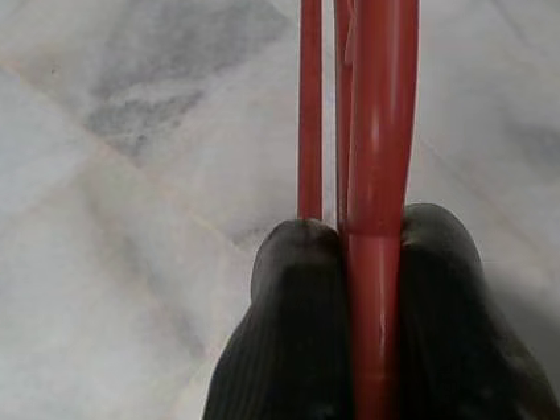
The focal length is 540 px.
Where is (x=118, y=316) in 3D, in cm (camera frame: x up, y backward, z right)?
(-12.1, -62.3, -18.3)

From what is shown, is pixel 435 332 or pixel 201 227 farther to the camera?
pixel 201 227

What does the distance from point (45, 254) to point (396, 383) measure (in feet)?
2.04

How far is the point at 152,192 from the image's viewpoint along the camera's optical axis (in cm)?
62.4

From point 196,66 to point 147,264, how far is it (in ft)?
0.77

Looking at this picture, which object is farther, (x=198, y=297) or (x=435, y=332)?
(x=198, y=297)

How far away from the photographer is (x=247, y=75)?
2.051ft

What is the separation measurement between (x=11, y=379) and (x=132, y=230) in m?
0.21

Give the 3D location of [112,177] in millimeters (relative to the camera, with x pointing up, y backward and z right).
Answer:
(37, -624, -189)

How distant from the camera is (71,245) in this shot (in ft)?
2.04

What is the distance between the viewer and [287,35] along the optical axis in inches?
24.62

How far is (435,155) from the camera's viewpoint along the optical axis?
0.63 meters

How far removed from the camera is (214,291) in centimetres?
62.5

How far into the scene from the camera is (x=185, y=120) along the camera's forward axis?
2.049 ft

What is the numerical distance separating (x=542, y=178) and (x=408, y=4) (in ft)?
2.10

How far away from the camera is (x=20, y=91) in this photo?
623 mm

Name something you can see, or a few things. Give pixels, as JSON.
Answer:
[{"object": "red hanger", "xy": [381, 91]}]
